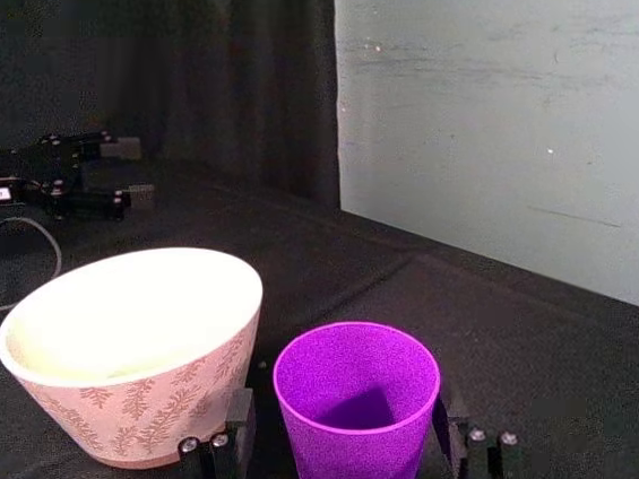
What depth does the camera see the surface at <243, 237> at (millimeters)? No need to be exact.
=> It's 497 millimeters away.
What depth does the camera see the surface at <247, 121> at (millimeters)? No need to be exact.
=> It's 861 millimeters away.
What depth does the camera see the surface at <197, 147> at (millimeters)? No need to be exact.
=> It's 837 millimeters away.
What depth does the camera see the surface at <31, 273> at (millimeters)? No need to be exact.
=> It's 432 millimeters away.
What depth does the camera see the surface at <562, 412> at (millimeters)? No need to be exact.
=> It's 260 millimeters away.
